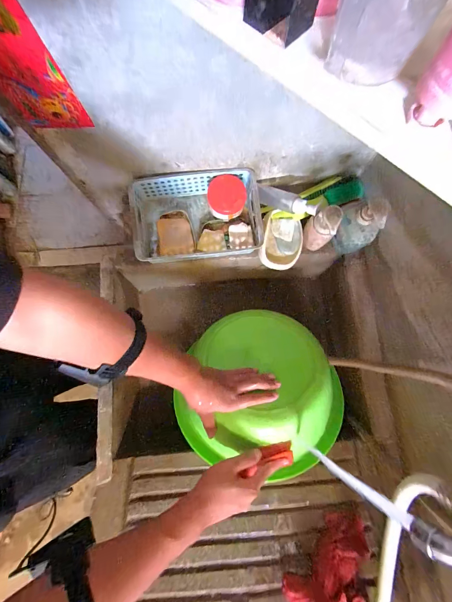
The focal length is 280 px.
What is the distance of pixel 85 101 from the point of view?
41.8 centimetres

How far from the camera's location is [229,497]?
414 mm

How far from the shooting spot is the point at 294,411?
49.1 cm

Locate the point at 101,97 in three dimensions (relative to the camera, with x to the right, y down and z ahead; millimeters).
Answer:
(-184, -301, 414)

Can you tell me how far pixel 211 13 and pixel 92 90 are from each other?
9.20 inches

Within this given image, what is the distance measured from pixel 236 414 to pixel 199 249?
1.130 feet

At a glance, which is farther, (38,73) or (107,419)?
(107,419)

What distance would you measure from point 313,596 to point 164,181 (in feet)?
2.561

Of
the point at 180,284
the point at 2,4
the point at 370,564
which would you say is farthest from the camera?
the point at 180,284

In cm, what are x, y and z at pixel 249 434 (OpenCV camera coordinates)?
(4.1, 23.4, 49.1)

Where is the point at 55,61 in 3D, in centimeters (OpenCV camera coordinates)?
(-21.7, -30.5, 35.7)

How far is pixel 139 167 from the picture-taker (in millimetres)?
565

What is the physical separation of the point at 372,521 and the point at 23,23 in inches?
34.59

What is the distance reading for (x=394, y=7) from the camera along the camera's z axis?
0.604ft

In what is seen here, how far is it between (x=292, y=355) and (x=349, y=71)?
0.450 metres

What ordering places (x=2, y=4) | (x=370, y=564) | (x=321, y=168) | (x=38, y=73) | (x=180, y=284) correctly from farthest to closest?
(x=180, y=284) → (x=321, y=168) → (x=370, y=564) → (x=38, y=73) → (x=2, y=4)

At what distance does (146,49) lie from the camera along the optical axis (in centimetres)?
35.1

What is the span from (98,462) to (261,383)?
0.365 metres

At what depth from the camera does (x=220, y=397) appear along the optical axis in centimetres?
47.1

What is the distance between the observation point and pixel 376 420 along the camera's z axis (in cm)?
55.3

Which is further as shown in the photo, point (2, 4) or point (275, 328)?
point (275, 328)

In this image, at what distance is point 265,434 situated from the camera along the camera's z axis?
490 mm
